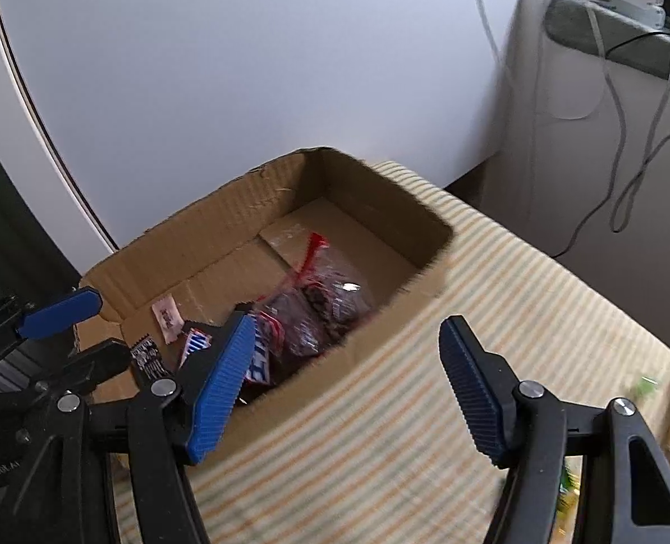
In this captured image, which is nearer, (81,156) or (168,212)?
(81,156)

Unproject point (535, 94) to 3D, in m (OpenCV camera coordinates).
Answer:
(0.331, -0.282, 0.442)

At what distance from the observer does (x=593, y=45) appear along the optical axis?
301mm

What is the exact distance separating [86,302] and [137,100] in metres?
0.144

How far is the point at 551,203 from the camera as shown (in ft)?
1.757

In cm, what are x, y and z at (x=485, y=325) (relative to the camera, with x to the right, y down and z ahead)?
(11.1, 4.2, 23.9)

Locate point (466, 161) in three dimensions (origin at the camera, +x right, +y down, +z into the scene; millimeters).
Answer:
(221, -181, 528)

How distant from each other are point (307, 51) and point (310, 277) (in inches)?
7.61

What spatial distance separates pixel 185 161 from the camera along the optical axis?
0.253 m

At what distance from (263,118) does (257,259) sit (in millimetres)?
123

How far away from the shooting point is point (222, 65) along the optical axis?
22.0cm

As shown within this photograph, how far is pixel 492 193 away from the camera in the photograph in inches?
25.62

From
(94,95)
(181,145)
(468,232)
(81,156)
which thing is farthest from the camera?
(468,232)

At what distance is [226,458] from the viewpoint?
196 millimetres

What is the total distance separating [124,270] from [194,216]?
0.250 feet

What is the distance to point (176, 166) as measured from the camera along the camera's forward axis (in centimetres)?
25.1

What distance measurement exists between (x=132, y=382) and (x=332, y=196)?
0.246 metres

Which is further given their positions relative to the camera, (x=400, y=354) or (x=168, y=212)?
(x=168, y=212)

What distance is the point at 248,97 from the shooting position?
0.251 metres

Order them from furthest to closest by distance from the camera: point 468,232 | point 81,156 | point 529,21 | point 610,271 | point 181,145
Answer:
point 610,271 → point 529,21 → point 468,232 → point 181,145 → point 81,156

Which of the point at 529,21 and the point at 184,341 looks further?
the point at 529,21

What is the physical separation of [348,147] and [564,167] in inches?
15.60

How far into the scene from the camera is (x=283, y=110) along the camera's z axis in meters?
0.279
